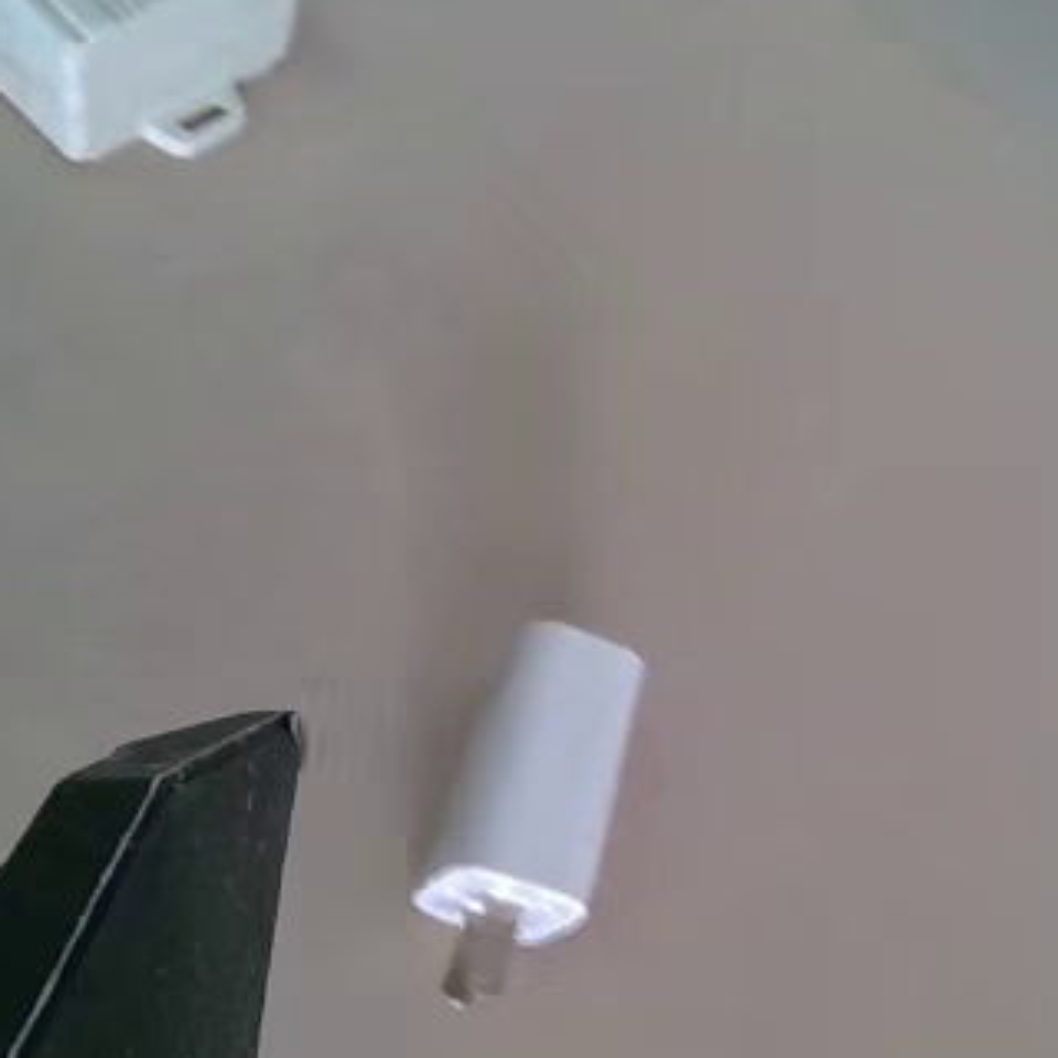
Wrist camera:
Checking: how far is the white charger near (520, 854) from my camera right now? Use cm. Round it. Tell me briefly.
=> The camera is separated from the white charger near (520, 854) by 22 centimeters.
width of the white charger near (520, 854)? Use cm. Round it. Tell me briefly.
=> The white charger near (520, 854) measures 3 centimeters across.
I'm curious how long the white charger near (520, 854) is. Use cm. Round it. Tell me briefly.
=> Taking its longest dimension, the white charger near (520, 854) measures about 7 centimeters.
